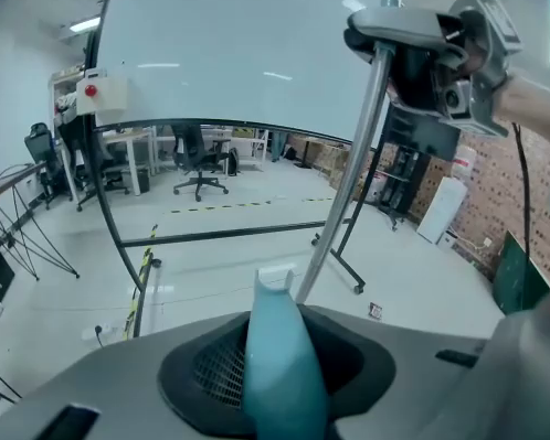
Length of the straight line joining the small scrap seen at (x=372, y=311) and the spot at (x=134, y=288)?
Approximately 1408 mm
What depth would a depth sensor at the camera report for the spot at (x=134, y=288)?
Approximately 748 mm
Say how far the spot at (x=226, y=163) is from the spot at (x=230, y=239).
Approximately 1591 mm
